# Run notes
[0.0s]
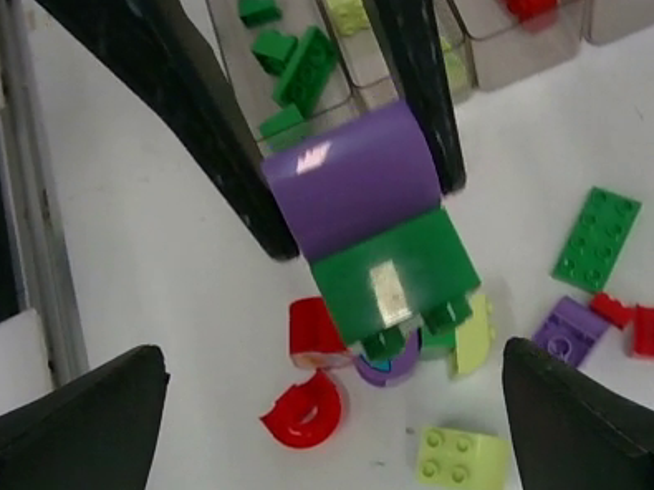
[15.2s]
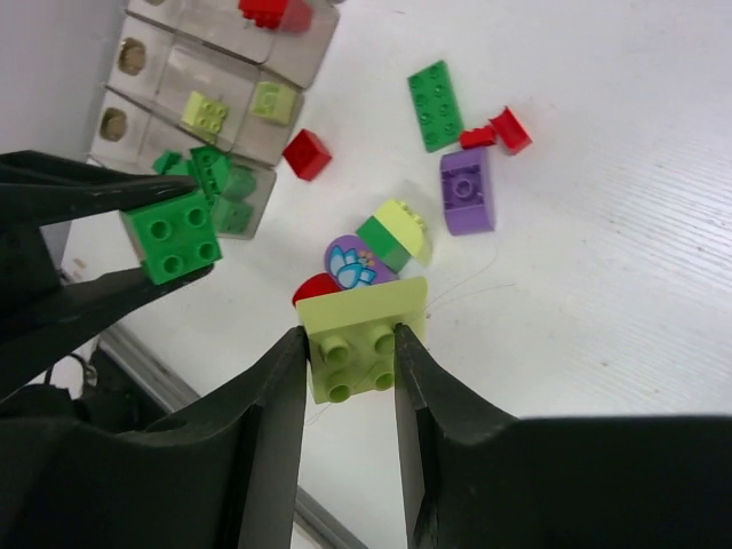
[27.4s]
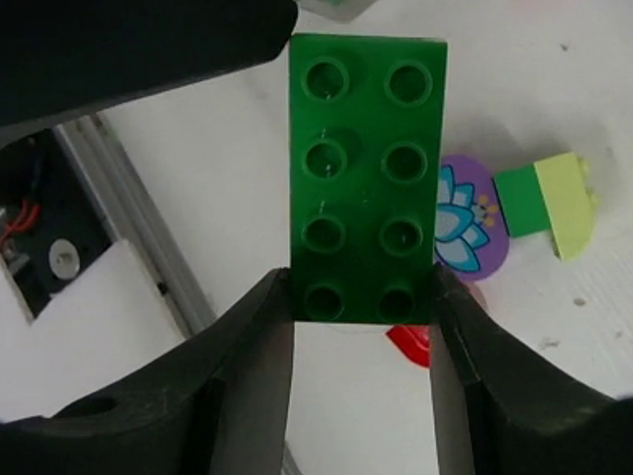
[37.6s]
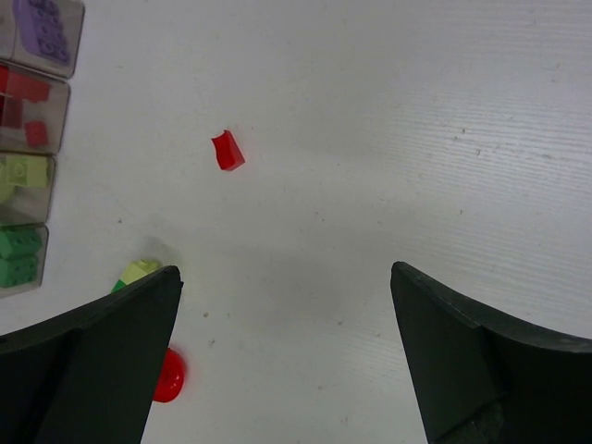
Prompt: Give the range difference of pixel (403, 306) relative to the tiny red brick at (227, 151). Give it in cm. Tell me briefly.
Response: Roughly -17.8 cm.

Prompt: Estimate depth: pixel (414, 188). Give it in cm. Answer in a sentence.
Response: That's 27.6 cm.

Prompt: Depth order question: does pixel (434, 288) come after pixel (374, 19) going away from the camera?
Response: No.

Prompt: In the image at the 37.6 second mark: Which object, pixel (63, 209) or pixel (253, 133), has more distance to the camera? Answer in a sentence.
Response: Pixel (63, 209) is more distant.

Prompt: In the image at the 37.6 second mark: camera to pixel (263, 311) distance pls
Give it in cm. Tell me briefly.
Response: Close to 32.6 cm.

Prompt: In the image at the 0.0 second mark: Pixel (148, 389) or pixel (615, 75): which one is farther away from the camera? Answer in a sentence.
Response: My answer is pixel (615, 75).

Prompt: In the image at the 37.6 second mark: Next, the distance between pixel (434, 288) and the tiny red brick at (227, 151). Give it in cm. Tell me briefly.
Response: Somewhere around 23.7 cm.

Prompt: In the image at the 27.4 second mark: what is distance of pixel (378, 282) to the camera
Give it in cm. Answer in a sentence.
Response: It's about 13.9 cm away.

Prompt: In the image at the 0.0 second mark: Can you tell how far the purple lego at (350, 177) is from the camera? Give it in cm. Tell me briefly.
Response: Somewhere near 13.2 cm.

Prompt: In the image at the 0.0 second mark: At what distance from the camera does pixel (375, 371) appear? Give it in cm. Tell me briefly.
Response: 37.9 cm, roughly.

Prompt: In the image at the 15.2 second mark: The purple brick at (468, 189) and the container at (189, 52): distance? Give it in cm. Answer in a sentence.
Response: I'd say 37.5 cm.

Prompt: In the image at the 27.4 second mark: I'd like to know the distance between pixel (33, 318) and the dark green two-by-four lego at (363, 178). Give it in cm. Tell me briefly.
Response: Best guess: 46.6 cm.

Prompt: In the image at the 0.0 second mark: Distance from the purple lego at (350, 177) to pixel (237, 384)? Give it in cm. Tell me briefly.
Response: roughly 33.6 cm

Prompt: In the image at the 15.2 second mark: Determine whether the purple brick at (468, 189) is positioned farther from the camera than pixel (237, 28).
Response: No.

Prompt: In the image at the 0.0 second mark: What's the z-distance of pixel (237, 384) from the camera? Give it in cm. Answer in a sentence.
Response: The camera is 44.3 cm from pixel (237, 384).

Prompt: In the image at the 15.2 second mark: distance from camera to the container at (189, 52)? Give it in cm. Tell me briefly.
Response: Looks like 50.3 cm.

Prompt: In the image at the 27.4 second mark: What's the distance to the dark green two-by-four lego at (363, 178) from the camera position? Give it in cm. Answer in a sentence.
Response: It's roughly 13.2 cm from the lens.

